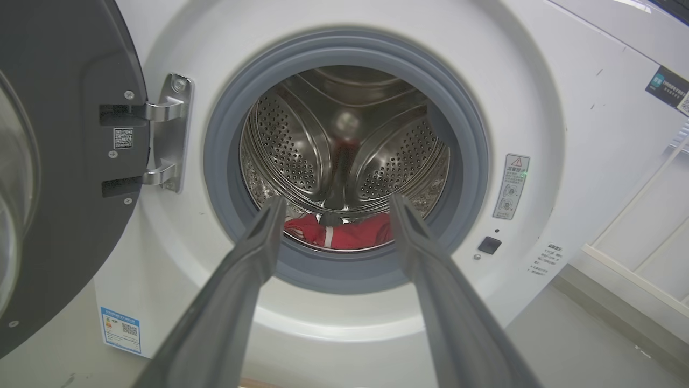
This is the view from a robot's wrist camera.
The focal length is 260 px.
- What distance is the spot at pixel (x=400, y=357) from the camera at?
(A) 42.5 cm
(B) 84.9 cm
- (A) 42.5 cm
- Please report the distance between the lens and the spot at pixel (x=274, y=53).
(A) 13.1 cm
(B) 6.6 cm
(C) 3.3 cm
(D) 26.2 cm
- (D) 26.2 cm
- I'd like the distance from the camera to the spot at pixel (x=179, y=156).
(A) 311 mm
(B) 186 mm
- (A) 311 mm
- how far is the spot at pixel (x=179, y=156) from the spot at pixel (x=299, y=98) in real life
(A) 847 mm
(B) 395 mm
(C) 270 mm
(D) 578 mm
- (B) 395 mm
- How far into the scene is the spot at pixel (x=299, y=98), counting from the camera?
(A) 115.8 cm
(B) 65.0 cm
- (B) 65.0 cm
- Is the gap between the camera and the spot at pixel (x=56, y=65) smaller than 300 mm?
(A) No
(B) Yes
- (B) Yes
